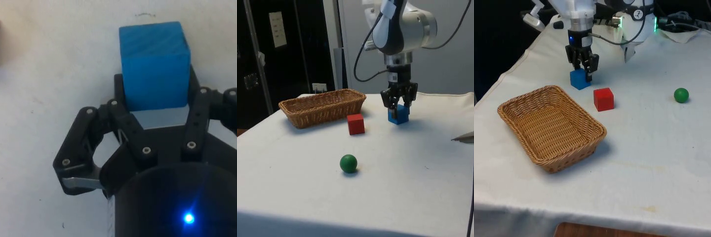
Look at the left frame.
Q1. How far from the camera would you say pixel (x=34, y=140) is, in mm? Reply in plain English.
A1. The distance between the lens and pixel (x=34, y=140) is 330 millimeters.

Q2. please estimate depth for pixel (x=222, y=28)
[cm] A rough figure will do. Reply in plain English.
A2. Pixel (x=222, y=28) appears at a camera distance of 25 centimeters.

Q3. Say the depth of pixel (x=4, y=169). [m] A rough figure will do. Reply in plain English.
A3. Relative to the camera, pixel (x=4, y=169) sits at a depth of 0.36 meters.

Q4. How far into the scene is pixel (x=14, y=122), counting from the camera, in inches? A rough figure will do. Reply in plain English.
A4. The depth of pixel (x=14, y=122) is 12 inches.

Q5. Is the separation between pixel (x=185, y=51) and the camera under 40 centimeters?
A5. Yes

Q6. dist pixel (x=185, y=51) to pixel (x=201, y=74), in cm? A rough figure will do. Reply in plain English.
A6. The real-world distance between pixel (x=185, y=51) and pixel (x=201, y=74) is approximately 9 centimeters.

